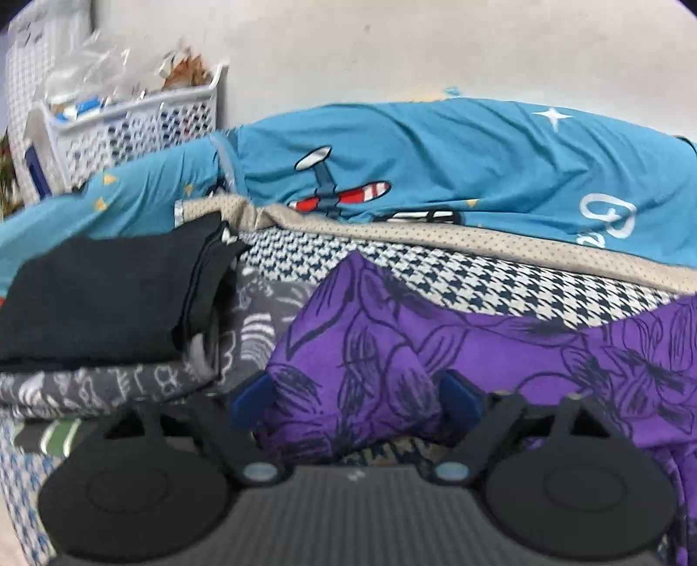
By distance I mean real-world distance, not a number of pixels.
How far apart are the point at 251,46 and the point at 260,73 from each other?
0.073m

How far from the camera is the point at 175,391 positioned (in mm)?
156

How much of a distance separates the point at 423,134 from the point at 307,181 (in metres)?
0.191

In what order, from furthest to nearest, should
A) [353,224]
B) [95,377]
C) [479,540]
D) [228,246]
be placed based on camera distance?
[353,224], [228,246], [95,377], [479,540]

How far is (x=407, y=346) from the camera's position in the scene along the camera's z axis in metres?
0.164

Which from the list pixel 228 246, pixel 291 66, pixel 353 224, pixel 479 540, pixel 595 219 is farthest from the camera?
pixel 291 66

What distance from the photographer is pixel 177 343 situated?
15.0 cm

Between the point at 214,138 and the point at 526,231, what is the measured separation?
51.2cm

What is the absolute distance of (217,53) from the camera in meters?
0.527

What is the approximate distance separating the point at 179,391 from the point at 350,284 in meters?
0.117

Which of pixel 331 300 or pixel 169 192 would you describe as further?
pixel 169 192

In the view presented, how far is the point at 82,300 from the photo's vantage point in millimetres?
165

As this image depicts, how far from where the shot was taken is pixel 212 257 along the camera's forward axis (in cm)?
20.7

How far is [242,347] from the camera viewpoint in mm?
189

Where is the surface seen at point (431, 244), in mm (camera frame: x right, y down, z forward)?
(88, -64, 367)

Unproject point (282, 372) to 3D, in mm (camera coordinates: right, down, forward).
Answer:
(-40, 41, 174)

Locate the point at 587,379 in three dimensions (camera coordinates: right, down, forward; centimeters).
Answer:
(13.2, 4.6, 14.6)

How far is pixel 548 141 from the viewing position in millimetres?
290

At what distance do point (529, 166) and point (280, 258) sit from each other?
316 millimetres

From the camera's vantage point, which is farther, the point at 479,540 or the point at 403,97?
the point at 403,97

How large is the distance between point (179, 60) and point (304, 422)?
798mm

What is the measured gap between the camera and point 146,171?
381mm

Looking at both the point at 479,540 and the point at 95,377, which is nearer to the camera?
the point at 479,540
